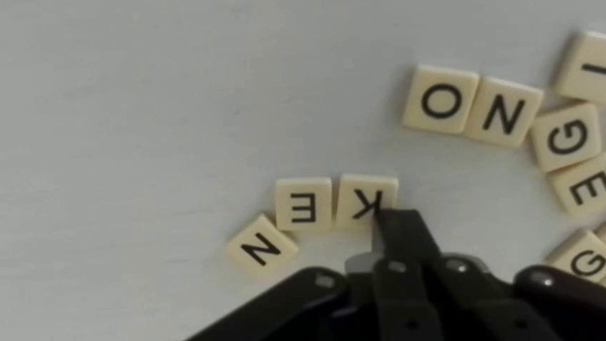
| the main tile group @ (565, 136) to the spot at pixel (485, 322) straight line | 8.5 cm. |
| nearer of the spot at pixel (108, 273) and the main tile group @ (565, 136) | The main tile group @ (565, 136). |
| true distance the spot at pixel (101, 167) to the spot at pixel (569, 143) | 14.8 cm. |
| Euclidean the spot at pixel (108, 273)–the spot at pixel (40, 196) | 3.7 cm. |
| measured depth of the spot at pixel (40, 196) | 17.6 cm. |
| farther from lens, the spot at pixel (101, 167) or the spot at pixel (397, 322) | The spot at pixel (101, 167). |
